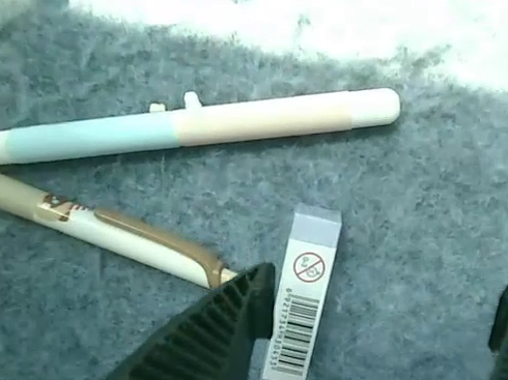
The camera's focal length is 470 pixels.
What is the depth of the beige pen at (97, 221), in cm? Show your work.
Real size ≈ 1.2 cm
Opposite edges: (89, 242), (102, 210)
Apparent size = √((102 − 89)² + (242 − 210)²) = 35 px
Depth = focal length × real size ÷ apparent size = 470 × 1.2 ÷ 35 = 16.1 cm
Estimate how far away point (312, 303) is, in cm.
15.0
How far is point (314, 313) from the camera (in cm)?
15.1
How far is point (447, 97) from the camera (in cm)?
15.2
